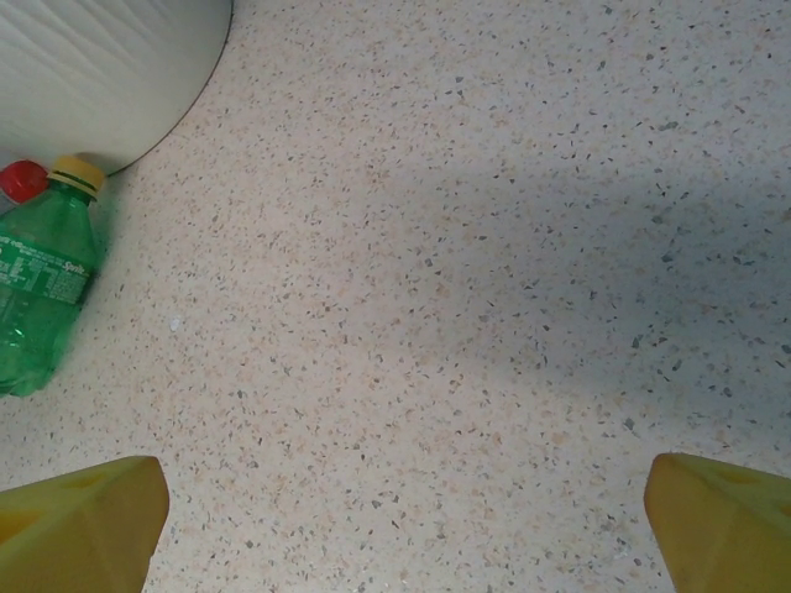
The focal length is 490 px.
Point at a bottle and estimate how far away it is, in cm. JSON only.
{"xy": [47, 250], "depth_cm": 30.9}
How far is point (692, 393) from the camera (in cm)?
17.6
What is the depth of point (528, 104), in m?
0.24
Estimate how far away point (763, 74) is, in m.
0.20
